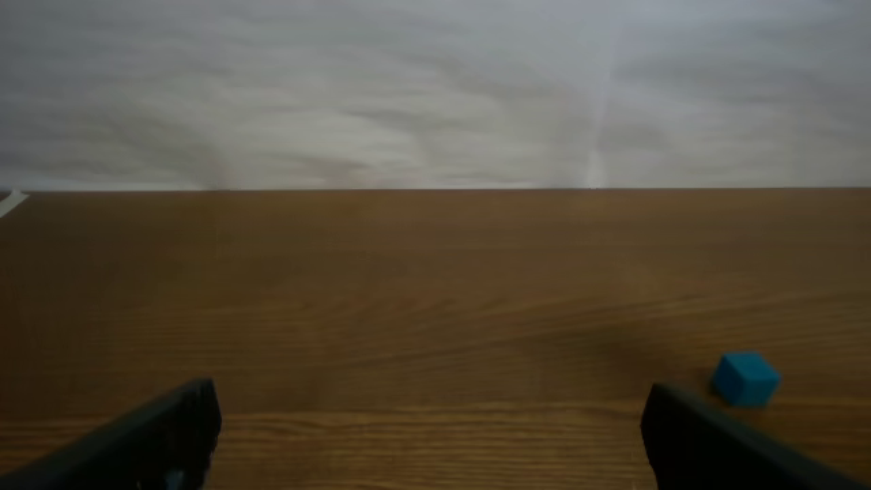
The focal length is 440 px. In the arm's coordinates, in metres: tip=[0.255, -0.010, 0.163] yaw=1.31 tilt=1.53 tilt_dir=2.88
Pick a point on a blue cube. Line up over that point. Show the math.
Blue cube: at (747, 379)
Spot straight below the gripper: below the picture
Error right in the picture: about 0.214 m
Error up in the picture: about 0.166 m
Picture right, in the arm's axes = (cos(yaw), sin(yaw)) = (cos(1.31), sin(1.31)) = (0.258, 0.966)
Picture up, in the arm's axes = (-sin(yaw), cos(yaw)) = (-0.966, 0.258)
Move = error right * picture right + error up * picture up = 0.214 * (0.258, 0.966) + 0.166 * (-0.966, 0.258) = (-0.105, 0.250) m
New position = tip + move = (0.255, -0.010) + (-0.105, 0.250) = (0.150, 0.240) m
Length of the move = sqrt((-0.105)^2 + 0.250^2) = 0.271 m
Lined up to begin with (within 0.02 m)? 0.271 >= 0.02, so no
